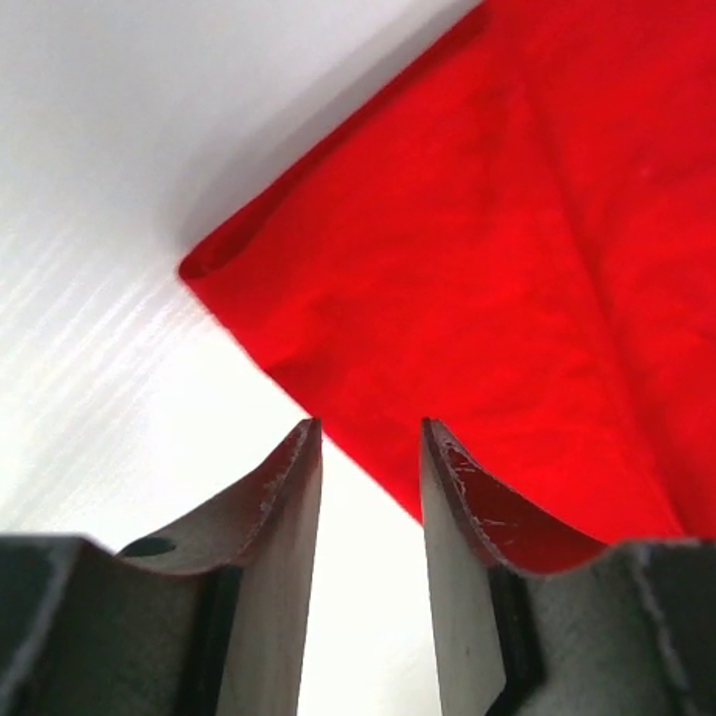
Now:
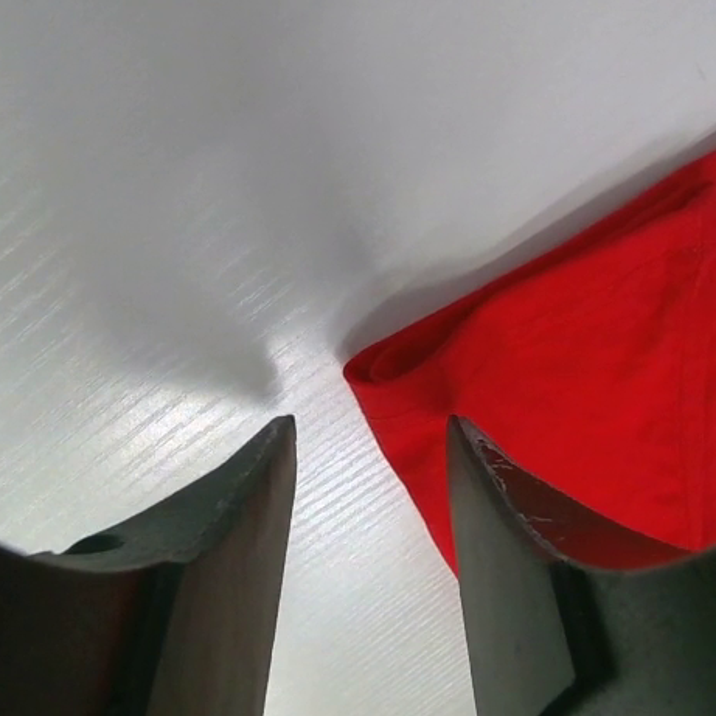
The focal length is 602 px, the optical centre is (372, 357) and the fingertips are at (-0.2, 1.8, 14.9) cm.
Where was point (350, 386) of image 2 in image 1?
[187, 284]
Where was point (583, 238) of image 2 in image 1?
[382, 96]
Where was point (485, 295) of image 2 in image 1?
[303, 170]
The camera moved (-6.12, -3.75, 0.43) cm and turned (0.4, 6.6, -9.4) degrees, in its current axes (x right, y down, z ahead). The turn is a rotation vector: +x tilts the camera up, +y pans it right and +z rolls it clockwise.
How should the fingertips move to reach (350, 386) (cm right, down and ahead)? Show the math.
In image 1: (187, 284)
Lens distortion: small
Corrected for the turn = (187, 284) rotated by (-0.4, -6.6, 9.4) degrees = (123, 249)
Disparity in x = 123 - 350 = -227 px
Pixels from centre = 123 - 372 = -249 px
Depth = (focal length * move right - pixels from centre * move ahead) / disparity = (602 * (-6.12) - (-249) * 0.43) / (-227) = (-3684.24 - (-107.07)) / (-227) = -3577.17 / (-227) = 15.8 cm
Right of the camera = (x - centre x) * depth / focal length = (350 - 372) * 15.8 / 602 = -0.6 cm
Down from the camera = (y - centre y) * depth / focal length = (386 - 357) * 15.8 / 602 = 0.8 cm
From the fingertips = (right, down, depth) - fingertips = (-0.6, 0.8, 15.8) - (-0.2, 1.8, 14.9) = (-0.4, -1.0, 0.9) cm
Between the fingers? maybe
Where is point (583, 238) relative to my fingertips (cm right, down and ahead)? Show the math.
In image 1: (382, 96)
Lens distortion: small
Corrected for the turn = (382, 96) rotated by (-0.4, -6.6, 9.4) degrees = (355, 100)
Disparity in x = 355 - 583 = -228 px
Pixels from centre = 355 - 372 = -17 px
Depth = (focal length * move right - pixels from centre * move ahead) / disparity = (602 * (-6.12) - (-17) * 0.43) / (-228) = (-3684.24 - (-7.31)) / (-228) = -3676.93 / (-228) = 16.1 cm
Right of the camera = (x - centre x) * depth / focal length = (583 - 372) * 16.1 / 602 = 5.6 cm
Down from the camera = (y - centre y) * depth / focal length = (238 - 357) * 16.1 / 602 = -3.2 cm
From the fingertips = (right, down, depth) - fingertips = (5.6, -3.2, 16.1) - (-0.2, 1.8, 14.9) = (5.8, -5.0, 1.2) cm
Between the fingers? no
